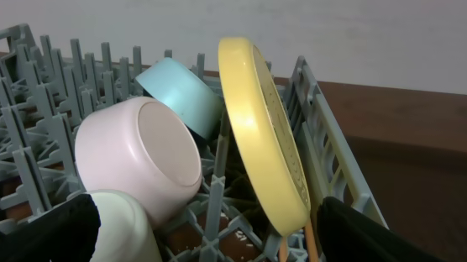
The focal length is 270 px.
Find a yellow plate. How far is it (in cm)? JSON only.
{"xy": [259, 120], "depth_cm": 17.6}
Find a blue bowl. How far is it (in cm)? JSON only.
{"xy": [167, 80], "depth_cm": 30.3}
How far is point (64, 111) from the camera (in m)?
0.415
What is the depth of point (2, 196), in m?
0.286
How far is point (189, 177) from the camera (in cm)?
22.7
